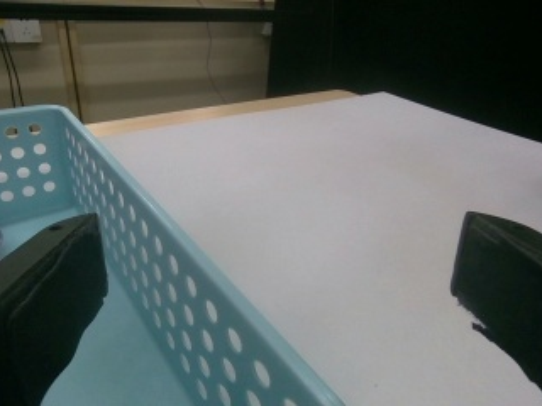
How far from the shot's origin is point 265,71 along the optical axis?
193.4 cm

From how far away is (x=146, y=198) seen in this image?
16.5 centimetres

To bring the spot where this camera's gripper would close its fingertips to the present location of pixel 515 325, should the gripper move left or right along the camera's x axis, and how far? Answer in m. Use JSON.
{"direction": "right", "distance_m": 0.048}

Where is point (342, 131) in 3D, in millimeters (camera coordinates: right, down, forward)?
(101, -102, 532)

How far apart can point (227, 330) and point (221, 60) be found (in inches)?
69.60

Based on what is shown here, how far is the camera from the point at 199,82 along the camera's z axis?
1.702 m

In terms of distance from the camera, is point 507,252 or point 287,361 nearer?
point 507,252

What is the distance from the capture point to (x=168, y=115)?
1.841ft

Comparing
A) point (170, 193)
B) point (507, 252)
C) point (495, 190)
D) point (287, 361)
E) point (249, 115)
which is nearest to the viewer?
point (507, 252)

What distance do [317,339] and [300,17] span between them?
1.430 m

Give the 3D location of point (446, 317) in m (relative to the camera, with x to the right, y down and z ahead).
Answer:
(0.113, 0.075, 0.248)

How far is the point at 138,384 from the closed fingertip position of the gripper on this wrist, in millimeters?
123

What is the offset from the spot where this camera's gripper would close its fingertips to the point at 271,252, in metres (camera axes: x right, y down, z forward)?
(0.000, 0.030, 0.167)

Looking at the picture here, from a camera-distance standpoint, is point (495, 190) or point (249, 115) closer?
point (495, 190)

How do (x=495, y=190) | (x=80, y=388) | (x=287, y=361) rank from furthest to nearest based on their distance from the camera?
(x=495, y=190) > (x=80, y=388) > (x=287, y=361)

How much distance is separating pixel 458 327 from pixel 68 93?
1.503 m

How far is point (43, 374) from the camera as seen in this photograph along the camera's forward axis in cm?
6.2

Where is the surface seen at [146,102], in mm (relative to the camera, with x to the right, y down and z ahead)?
(-550, -444, 1579)

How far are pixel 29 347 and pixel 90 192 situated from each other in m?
0.194

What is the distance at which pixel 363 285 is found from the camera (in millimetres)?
264

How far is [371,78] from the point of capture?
1310 mm

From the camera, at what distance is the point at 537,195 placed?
42.6 cm

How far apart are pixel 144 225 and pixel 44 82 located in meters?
1.412

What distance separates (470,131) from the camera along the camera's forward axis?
593 mm

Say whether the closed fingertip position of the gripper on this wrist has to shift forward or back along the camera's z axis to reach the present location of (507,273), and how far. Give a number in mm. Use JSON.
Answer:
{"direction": "back", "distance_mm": 36}

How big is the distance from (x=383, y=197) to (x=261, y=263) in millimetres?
168
